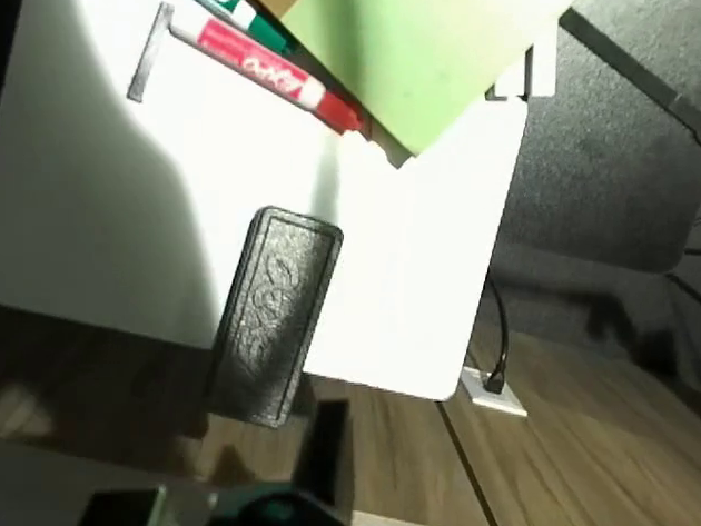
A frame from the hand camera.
the black eraser longest dimension: 126 millimeters
the red marker @ (262, 61) ↔ the green book @ (434, 42) distance: 99 millimeters
the black eraser width estimate: 52 millimeters
the black eraser distance from viewpoint: 479 millimeters
